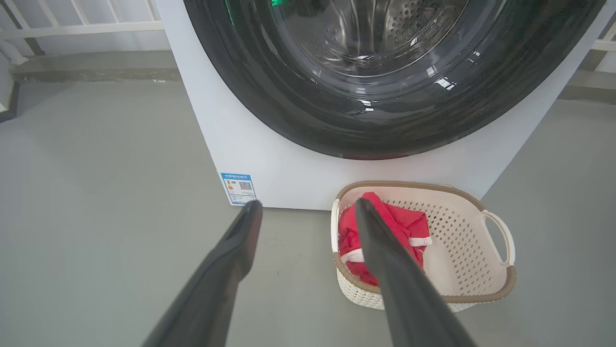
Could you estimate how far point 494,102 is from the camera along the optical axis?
0.317 m

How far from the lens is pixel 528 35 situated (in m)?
0.265

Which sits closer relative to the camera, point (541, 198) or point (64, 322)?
point (64, 322)

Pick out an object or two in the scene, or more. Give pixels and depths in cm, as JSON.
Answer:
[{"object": "drum", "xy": [414, 29], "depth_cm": 32.5}, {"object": "washing machine", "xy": [288, 168], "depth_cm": 50.3}]

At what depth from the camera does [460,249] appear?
0.467 m

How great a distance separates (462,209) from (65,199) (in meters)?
0.972

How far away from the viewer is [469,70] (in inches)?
12.48

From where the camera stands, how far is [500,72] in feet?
0.974

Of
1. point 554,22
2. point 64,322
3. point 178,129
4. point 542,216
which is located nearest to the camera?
point 554,22

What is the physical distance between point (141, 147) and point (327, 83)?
695 millimetres

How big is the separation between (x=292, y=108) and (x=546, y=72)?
1.108 feet

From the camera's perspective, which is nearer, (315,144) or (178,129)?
(315,144)

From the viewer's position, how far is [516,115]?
1.201 feet

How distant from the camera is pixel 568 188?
0.659 metres

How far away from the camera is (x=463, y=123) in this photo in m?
0.345

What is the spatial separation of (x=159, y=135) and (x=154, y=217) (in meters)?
0.345

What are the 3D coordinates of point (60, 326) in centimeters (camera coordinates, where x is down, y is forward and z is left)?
(29.2, 39.9, 45.5)

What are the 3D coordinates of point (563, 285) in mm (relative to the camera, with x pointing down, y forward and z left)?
(244, 458, -533)
